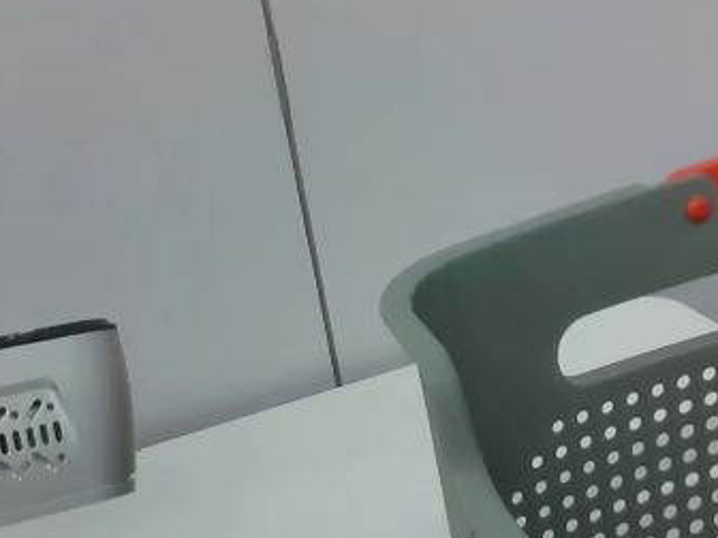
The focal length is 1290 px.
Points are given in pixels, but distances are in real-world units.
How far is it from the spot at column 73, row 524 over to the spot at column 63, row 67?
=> About 9.3 inches
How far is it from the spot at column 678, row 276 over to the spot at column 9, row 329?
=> About 15.2 inches
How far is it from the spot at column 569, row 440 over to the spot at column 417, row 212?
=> About 12.1 inches
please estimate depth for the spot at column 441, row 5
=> About 28.1 inches
